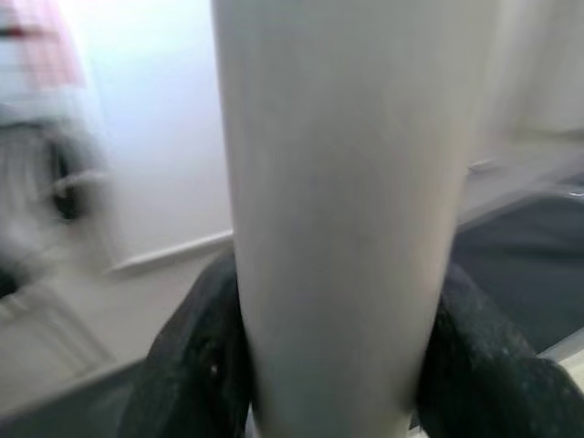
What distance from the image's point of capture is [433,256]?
5.7 cm

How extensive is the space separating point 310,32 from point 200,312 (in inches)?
1.87

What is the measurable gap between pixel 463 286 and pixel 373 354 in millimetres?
20

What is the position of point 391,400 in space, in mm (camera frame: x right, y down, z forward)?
(18, 33, 66)

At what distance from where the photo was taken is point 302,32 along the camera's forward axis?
0.174ft

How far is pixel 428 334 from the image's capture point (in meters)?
0.06

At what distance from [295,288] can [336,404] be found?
0.079 feet

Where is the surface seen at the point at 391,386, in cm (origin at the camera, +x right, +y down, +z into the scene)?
(1.8, 3.0, 6.5)

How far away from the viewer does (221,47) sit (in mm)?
61

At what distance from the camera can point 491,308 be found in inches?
2.47

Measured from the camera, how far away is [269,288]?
5.9 centimetres

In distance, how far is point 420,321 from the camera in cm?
6.1

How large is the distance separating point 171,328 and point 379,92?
50 mm

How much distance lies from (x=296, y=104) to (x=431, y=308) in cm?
4.0

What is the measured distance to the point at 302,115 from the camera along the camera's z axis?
56mm

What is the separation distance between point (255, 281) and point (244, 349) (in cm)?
1.5

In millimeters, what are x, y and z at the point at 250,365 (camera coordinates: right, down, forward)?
(-8, 28, 68)

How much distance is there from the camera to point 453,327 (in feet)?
0.20
